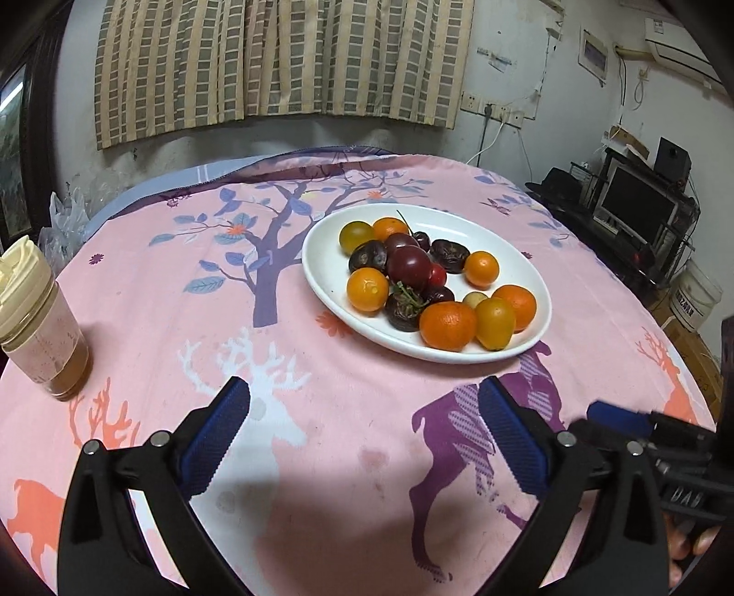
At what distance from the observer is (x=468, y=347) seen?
0.704 ft

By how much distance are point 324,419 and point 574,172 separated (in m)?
1.62

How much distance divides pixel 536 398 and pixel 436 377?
0.09m

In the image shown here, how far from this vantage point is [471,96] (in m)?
0.88

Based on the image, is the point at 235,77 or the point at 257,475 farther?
the point at 235,77

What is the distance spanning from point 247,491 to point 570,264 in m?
0.49

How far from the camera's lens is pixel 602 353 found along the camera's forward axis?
0.747 feet

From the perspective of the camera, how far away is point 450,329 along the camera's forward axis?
191 mm

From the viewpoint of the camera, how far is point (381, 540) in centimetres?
11.4

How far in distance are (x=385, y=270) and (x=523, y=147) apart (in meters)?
1.29

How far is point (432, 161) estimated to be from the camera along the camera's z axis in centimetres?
60.0

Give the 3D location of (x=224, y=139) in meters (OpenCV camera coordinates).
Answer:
(-0.524, -0.613, 0.841)

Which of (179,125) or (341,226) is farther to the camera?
(179,125)

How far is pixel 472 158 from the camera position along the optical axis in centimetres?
104.5

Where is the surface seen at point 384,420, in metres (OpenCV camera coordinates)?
(0.014, 0.077, 0.173)

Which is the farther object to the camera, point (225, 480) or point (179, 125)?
point (179, 125)

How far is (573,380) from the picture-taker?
0.669 feet
